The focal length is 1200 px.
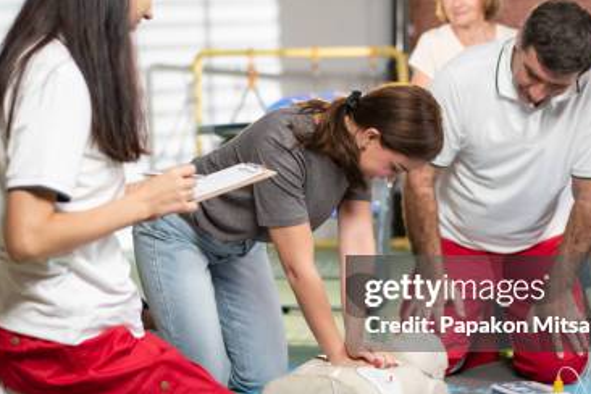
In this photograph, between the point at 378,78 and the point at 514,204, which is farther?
the point at 378,78

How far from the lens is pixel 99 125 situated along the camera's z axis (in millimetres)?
2056

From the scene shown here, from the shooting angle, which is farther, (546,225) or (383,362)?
(546,225)

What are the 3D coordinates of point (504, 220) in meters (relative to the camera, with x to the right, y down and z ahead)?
(0.58, 0.06, 3.35)

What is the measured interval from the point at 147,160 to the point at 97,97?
525 cm

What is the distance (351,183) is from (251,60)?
4.86 m

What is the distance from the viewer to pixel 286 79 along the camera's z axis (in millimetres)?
7715

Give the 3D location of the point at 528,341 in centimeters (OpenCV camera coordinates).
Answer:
(64, 40, 334)

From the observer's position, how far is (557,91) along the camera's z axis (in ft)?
10.2

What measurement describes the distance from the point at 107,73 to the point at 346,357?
99 centimetres

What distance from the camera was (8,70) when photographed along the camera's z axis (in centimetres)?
205

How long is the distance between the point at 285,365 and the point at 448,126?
0.79m

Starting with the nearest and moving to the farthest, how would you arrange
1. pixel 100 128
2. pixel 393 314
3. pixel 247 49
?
pixel 100 128 → pixel 393 314 → pixel 247 49

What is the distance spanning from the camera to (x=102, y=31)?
6.74 feet

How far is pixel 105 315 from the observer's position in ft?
7.00

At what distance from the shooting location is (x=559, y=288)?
10.7ft

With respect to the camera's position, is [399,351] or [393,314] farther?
[393,314]

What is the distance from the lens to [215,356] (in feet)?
9.64

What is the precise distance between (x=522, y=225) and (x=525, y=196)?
93 millimetres

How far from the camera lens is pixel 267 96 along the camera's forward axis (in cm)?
764

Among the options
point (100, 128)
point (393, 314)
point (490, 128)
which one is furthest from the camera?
point (393, 314)

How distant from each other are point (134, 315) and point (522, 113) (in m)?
1.45

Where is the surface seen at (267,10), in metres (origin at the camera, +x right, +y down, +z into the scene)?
(-0.18, -1.20, 7.69)
